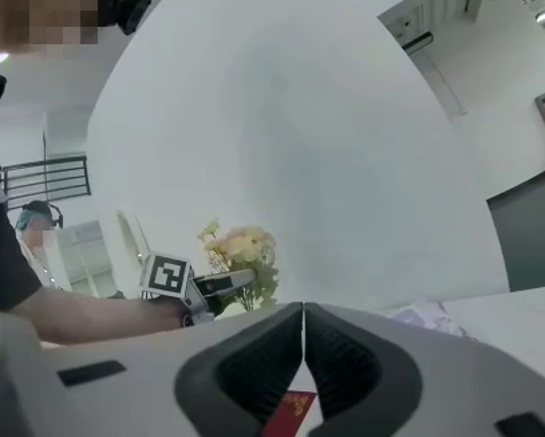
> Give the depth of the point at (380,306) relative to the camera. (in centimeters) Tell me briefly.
From the viewpoint of this photo, the point at (380,306) is 37.1 centimeters away.
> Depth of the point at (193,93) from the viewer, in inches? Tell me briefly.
The distance between the lens and the point at (193,93) is 23.6 inches.
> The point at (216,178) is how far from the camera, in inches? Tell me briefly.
From the viewpoint of this photo, the point at (216,178) is 23.8 inches away.
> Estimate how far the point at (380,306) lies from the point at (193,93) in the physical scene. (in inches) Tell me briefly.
A string stretched from the point at (193,93) to the point at (380,306) would measure 32.1 inches.
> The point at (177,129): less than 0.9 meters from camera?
Yes.
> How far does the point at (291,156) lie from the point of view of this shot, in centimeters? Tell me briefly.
The distance between the lens and the point at (291,156) is 42.5 centimeters.
